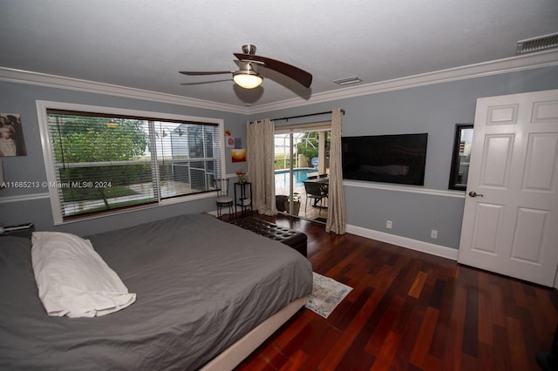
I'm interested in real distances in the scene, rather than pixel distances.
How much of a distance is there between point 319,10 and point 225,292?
2.06 metres

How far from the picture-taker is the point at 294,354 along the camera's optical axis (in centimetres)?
168

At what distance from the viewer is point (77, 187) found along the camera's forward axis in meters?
3.15

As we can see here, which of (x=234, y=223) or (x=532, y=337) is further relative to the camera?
(x=234, y=223)

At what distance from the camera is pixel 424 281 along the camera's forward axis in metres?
2.53

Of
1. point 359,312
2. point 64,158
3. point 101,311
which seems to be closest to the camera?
point 101,311

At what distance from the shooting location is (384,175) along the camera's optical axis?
346cm

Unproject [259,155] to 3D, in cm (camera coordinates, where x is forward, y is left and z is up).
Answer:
(500, 45, 69)

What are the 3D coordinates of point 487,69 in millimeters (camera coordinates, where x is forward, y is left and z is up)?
(2547, -2438, 1359)

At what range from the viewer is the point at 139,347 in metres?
1.06

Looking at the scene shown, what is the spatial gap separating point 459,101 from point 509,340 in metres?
2.59

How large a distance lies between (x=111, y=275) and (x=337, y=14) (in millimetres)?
2465

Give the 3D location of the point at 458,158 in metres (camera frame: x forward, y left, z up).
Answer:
(2.89, -2.37, 0.36)

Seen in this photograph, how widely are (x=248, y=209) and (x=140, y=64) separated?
361cm

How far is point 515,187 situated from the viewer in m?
2.47

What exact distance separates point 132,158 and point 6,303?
294 cm

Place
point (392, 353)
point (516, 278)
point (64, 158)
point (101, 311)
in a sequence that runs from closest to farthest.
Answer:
1. point (101, 311)
2. point (392, 353)
3. point (516, 278)
4. point (64, 158)

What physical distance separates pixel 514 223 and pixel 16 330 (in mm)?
4190

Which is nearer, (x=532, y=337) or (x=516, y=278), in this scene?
(x=532, y=337)

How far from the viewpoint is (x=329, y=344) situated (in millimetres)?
1757

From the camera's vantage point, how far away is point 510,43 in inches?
80.9

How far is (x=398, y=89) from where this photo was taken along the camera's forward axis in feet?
10.5

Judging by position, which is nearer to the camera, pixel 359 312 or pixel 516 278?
pixel 359 312
